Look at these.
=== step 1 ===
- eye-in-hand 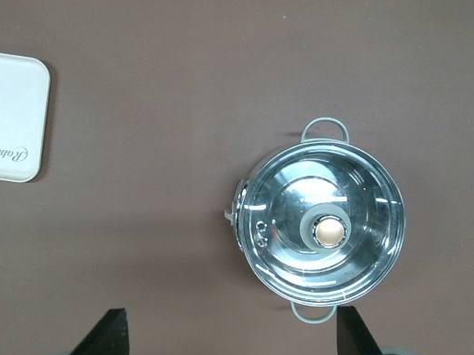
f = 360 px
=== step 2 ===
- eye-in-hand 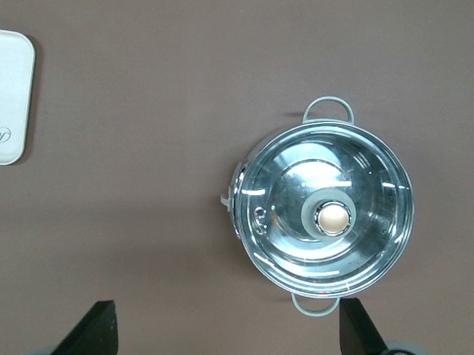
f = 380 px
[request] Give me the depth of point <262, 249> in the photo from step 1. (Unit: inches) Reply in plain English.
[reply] The distance from the camera to point <262, 249> in the photo from step 1 is 21.0 inches.
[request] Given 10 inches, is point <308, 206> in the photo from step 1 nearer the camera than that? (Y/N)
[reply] N.
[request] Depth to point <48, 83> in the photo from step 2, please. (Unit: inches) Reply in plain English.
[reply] From the lens, point <48, 83> in the photo from step 2 is about 25.0 inches away.
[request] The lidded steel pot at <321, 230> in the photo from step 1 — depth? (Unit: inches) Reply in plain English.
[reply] Looking through the camera, the lidded steel pot at <321, 230> in the photo from step 1 is about 18.0 inches away.
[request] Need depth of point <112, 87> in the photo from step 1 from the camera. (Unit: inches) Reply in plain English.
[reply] The z-distance from the camera to point <112, 87> in the photo from step 1 is 25.2 inches.
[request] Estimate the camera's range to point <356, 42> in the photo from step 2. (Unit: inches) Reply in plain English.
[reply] The range from the camera to point <356, 42> in the photo from step 2 is 24.1 inches.
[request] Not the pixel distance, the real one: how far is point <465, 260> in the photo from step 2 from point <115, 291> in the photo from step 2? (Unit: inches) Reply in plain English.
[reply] In the real scene, point <465, 260> in the photo from step 2 and point <115, 291> in the photo from step 2 are separated by 23.8 inches, point to point.
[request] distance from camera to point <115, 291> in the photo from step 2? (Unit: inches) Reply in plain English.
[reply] The z-distance from the camera to point <115, 291> in the photo from step 2 is 26.0 inches.
